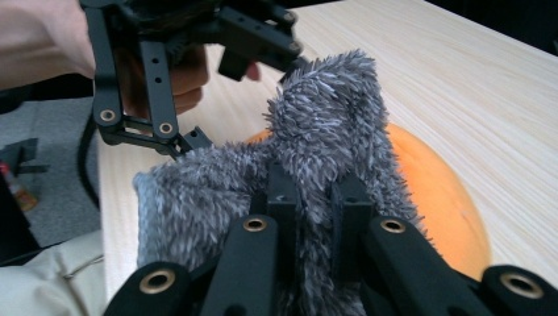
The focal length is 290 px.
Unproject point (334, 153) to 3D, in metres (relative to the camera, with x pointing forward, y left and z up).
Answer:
(0.089, -0.017, 0.001)

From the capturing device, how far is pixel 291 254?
0.077 meters

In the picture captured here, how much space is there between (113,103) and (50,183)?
1.317 metres

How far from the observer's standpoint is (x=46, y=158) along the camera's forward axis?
1227 mm

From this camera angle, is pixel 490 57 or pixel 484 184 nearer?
pixel 484 184

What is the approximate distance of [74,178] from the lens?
45.43 inches

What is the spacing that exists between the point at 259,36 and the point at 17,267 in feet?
1.104

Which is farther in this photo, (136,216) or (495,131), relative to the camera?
(495,131)

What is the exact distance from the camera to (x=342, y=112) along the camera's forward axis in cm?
9.2

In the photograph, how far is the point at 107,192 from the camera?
236 millimetres

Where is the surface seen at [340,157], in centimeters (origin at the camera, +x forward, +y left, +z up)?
(8.9, -1.9, 0.0)

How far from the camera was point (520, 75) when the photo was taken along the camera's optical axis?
372 millimetres

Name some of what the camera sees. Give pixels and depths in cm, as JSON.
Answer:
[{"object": "grey fuzzy cloth", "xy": [316, 132], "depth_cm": 9.0}]

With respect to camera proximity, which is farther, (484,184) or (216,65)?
(216,65)

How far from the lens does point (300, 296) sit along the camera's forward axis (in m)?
0.081

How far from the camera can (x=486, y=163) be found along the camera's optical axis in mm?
263

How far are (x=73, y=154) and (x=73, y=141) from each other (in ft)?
0.306

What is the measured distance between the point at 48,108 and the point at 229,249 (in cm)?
186.2
